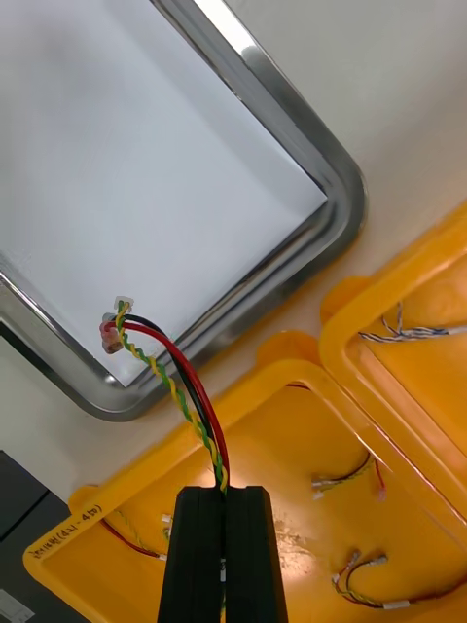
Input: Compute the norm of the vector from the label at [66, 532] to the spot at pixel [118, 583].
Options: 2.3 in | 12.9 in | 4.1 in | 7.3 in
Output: 4.1 in
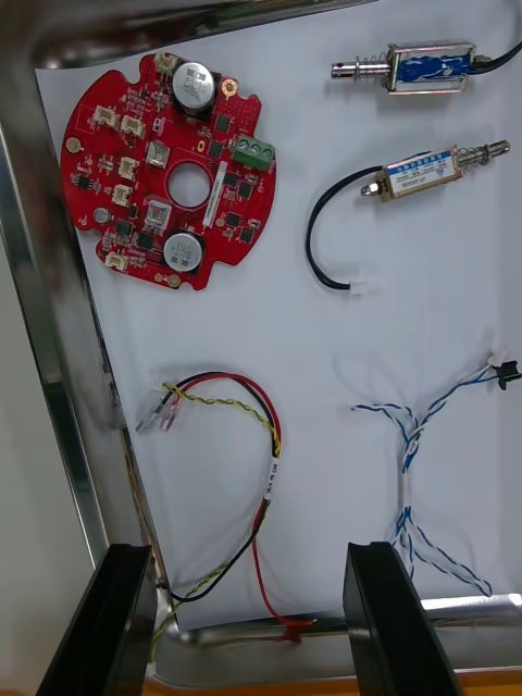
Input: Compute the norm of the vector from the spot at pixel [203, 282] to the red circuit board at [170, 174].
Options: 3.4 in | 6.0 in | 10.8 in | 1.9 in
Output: 1.9 in
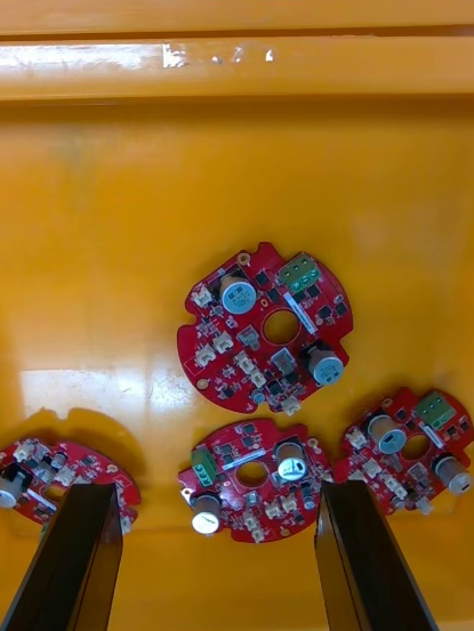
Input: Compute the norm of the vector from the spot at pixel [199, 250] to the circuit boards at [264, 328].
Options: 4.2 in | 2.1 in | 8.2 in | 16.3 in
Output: 2.1 in
